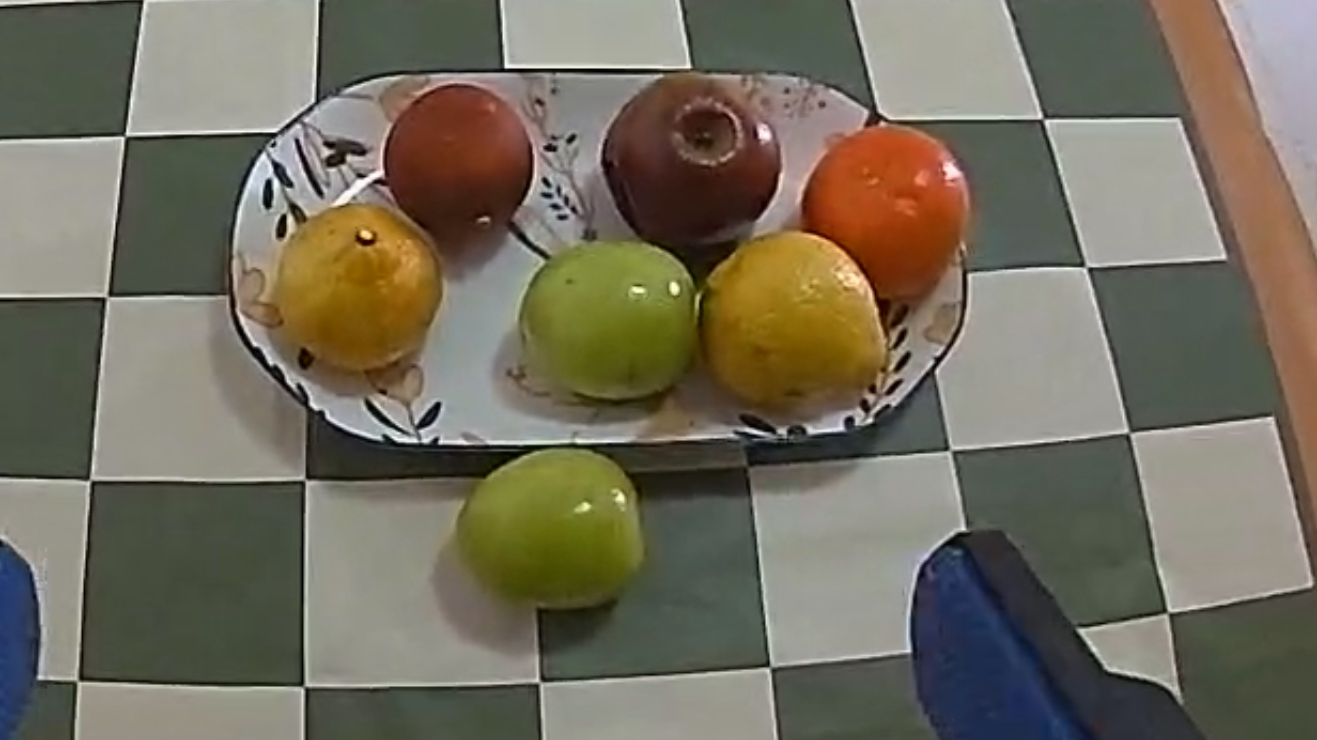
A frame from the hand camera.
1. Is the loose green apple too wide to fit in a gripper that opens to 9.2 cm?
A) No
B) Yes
A
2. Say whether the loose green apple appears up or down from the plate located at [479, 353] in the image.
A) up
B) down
B
